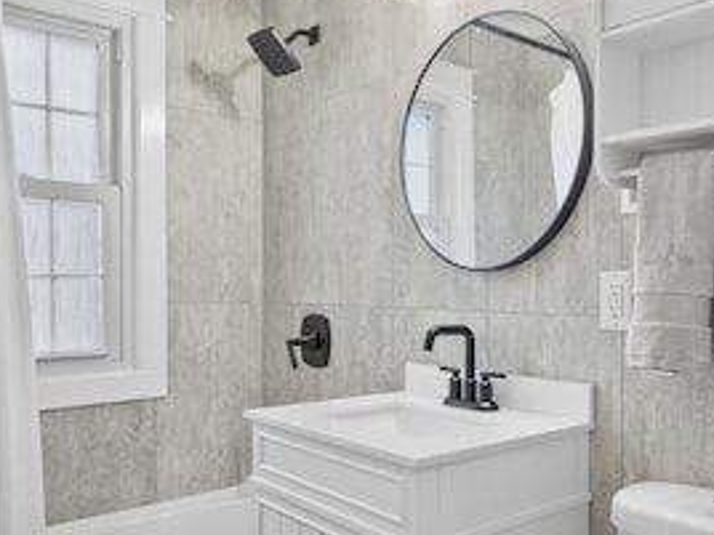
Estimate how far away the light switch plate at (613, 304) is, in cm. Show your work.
Edges: (616, 269), (616, 332)
True span: about 13.4 cm
Apparent span = 332 - 269 = 63 px
Focal length: about 730 px
Distance from the camera = focal length * true span / apparent span = 730 * 13.4 / 63 = 155.3 cm
